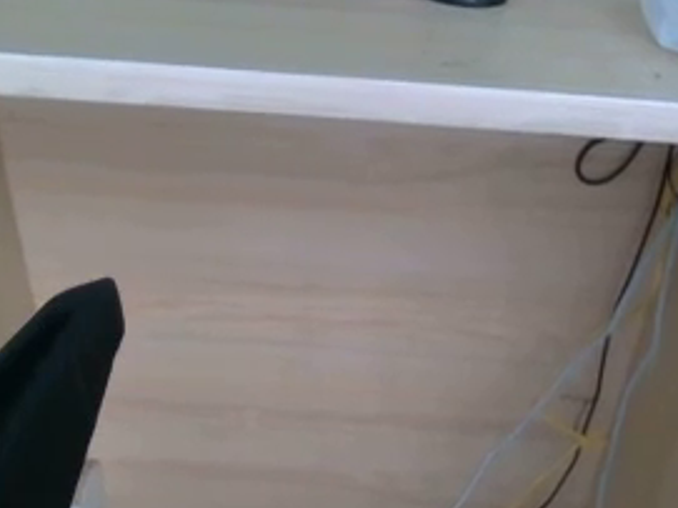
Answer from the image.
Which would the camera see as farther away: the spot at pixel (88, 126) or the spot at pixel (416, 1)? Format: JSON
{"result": "spot at pixel (88, 126)"}

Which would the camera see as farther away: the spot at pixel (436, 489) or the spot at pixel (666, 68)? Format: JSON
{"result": "spot at pixel (436, 489)"}

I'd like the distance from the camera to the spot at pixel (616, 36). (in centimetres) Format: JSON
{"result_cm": 44.3}

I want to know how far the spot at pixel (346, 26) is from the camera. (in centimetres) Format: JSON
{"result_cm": 43.5}

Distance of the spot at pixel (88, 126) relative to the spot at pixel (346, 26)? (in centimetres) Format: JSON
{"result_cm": 50.3}

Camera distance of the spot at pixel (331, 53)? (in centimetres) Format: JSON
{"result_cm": 39.9}

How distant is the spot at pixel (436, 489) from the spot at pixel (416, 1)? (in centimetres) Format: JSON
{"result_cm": 81.3}

